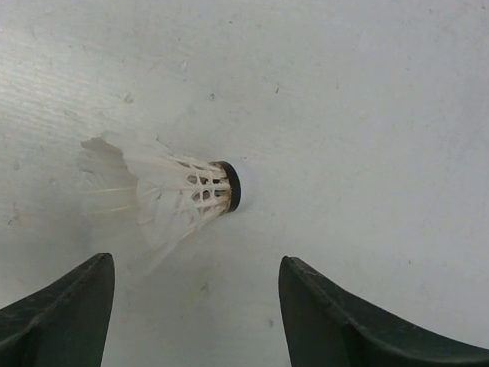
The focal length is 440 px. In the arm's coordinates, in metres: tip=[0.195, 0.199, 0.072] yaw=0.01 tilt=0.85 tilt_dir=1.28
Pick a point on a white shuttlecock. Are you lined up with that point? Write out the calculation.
White shuttlecock: at (187, 199)
Spot straight below the gripper: (149, 236)
Gap right in the picture ≈ 0.008 m
Gap up in the picture ≈ 0.021 m
Picture right, in the arm's axes = (cos(yaw), sin(yaw)) = (cos(0.01), sin(0.01)) = (1.000, 0.010)
Picture up, in the arm's axes = (-sin(yaw), cos(yaw)) = (-0.010, 1.000)
Move = gap right * picture right + gap up * picture up = 0.008 * (1.000, 0.010) + 0.021 * (-0.010, 1.000) = (0.008, 0.021) m
New position = tip + move = (0.195, 0.199) + (0.008, 0.021) = (0.203, 0.220) m
Distance to move = sqrt(0.008^2 + 0.021^2) = 0.022 m
Lined up (within 0.02 m)? 0.022 >= 0.02, so no
